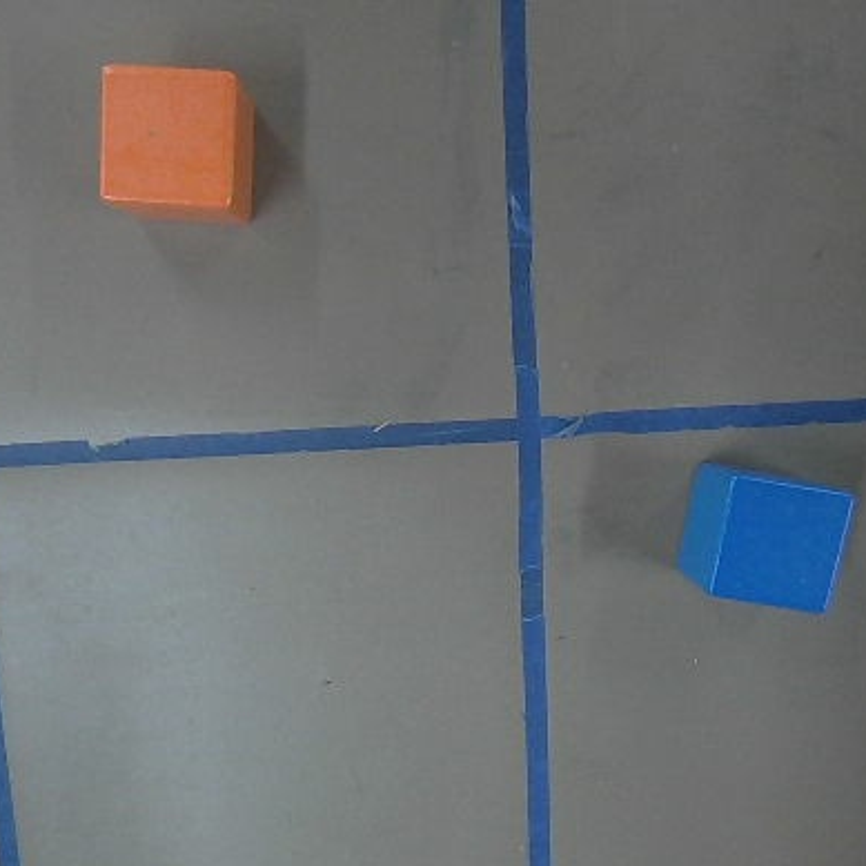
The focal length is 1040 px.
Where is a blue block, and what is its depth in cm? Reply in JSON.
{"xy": [766, 535], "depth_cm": 39.8}
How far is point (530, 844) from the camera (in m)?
0.47
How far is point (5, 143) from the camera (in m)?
0.42
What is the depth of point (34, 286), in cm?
43.3
